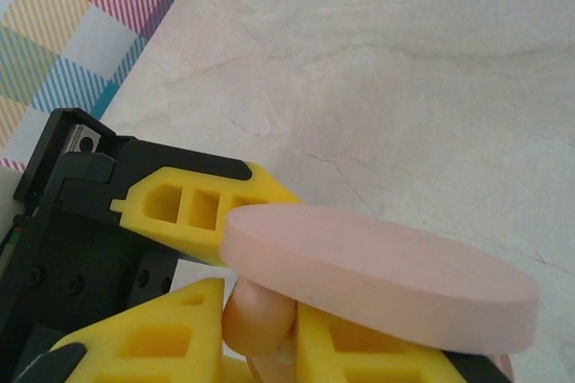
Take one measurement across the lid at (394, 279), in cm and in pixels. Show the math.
Real size ~ 5.3 cm
Opposite edges: (225, 230), (536, 320)
Size in pixels = sqrt((536 - 225)**2 + (320 - 230)**2) = 324 px
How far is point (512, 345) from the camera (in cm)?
6.0
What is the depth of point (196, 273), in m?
0.42
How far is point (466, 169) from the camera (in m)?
0.30
